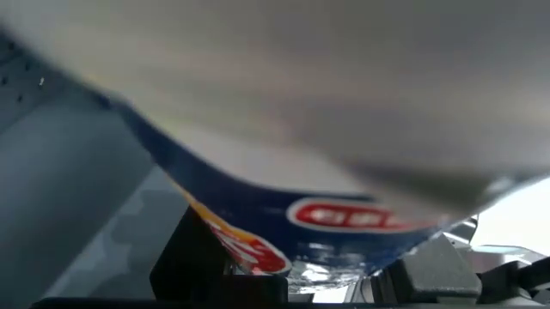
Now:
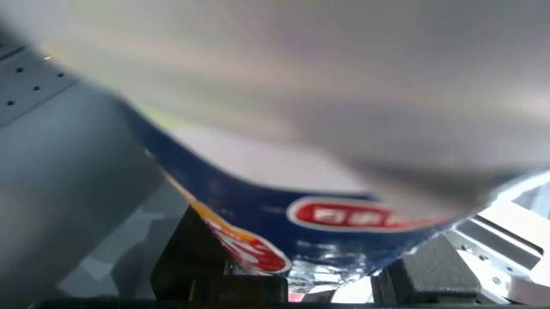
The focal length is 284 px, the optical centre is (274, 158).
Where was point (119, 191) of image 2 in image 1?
[58, 238]
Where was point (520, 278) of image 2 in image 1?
[459, 249]
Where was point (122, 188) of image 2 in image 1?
[62, 234]
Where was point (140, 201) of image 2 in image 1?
[84, 244]
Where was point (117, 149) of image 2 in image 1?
[52, 195]
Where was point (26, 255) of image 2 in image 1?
out of view
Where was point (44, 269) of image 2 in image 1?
out of view
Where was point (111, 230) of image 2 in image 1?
[53, 281]
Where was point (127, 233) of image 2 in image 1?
[72, 281]
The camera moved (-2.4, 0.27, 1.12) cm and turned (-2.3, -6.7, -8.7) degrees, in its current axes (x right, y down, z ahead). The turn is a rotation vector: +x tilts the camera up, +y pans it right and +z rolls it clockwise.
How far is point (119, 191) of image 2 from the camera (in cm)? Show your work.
Match in image 1: (58, 238)
Lens distortion: small
Without the rotation = (58, 238) rotated by (2.3, 6.7, 8.7) degrees = (100, 192)
Parallax in x = 100 − 119 = -19 px
Pixels from centre = 100 − 274 = -174 px
Depth = (focal length × move right − pixels from centre × move ahead) ÷ parallax = (284 × (-2.4) − (-174) × 1.12) ÷ (-19) = (-681.6 − (-194.88)) ÷ (-19) = -486.72 ÷ (-19) = 25.6 cm
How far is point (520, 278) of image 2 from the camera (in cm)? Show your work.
Match in image 1: (459, 249)
Lens distortion: small
Without the rotation = (459, 249) rotated by (2.3, 6.7, 8.7) degrees = (490, 275)
Parallax in x = 490 − 520 = -30 px
Pixels from centre = 490 − 274 = 216 px
Depth = (focal length × move right − pixels from centre × move ahead) ÷ parallax = (284 × (-2.4) − 216 × 1.12) ÷ (-30) = (-681.6 − 241.92) ÷ (-30) = -923.52 ÷ (-30) = 30.8 cm
